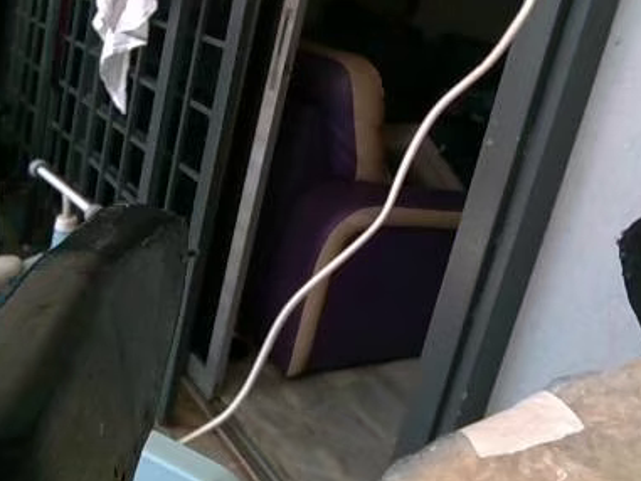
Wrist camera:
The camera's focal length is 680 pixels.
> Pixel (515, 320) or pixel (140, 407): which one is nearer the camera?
Pixel (140, 407).
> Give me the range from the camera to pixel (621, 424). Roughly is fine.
20 centimeters.
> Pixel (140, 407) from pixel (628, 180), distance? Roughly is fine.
71 centimeters.
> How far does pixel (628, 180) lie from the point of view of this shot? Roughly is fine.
70 centimeters.
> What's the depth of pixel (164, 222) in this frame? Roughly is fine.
10 centimeters.
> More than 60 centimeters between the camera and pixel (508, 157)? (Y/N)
Y.
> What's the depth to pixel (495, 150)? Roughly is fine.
76 centimeters.
